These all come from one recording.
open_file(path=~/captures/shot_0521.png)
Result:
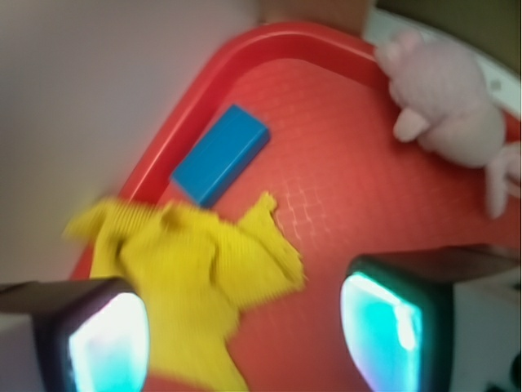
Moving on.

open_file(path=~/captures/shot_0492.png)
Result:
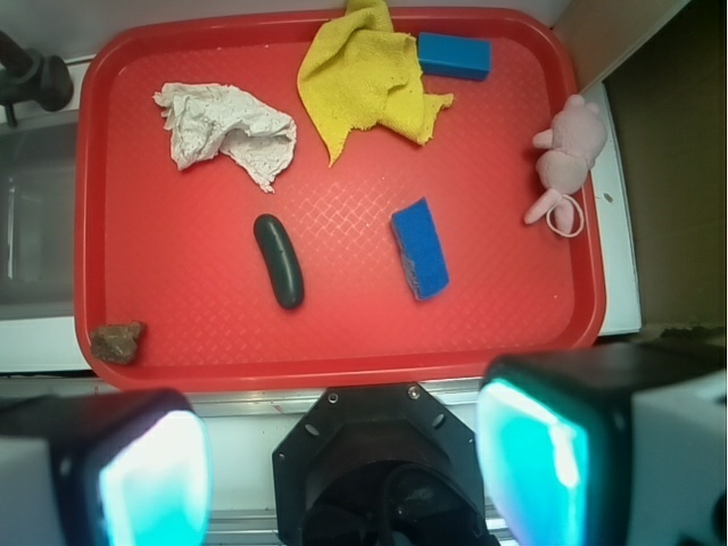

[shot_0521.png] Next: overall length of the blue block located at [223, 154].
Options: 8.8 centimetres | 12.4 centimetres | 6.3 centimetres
6.3 centimetres
